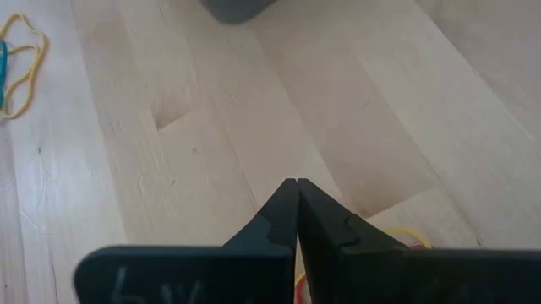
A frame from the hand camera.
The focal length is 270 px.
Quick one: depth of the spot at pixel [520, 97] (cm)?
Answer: 13.5 cm
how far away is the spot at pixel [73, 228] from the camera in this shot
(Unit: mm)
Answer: 199 mm
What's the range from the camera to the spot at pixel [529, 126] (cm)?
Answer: 13.1 cm
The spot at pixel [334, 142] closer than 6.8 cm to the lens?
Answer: no
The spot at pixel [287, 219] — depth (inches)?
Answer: 2.8 in
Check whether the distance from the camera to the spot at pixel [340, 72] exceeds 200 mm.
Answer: no
